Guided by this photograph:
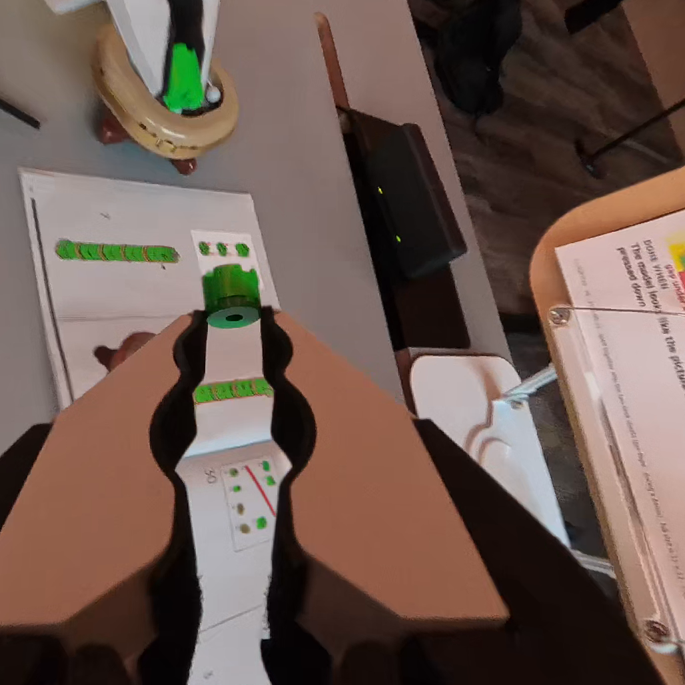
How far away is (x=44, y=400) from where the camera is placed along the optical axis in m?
0.270

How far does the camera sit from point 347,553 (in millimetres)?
72

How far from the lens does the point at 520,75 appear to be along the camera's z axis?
2.940 meters

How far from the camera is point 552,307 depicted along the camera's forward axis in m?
0.386

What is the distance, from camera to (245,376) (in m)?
0.357

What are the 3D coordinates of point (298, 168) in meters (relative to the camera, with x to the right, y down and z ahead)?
(-0.045, -0.152, 0.480)

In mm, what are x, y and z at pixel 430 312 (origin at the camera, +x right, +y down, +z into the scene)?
(75, -27, 539)

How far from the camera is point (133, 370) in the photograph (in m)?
0.103

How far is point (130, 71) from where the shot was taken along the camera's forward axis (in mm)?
321

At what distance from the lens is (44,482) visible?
2.95 inches

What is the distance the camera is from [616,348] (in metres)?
0.376

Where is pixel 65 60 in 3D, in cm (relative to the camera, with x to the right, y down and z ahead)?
(-19.6, -19.7, 35.2)
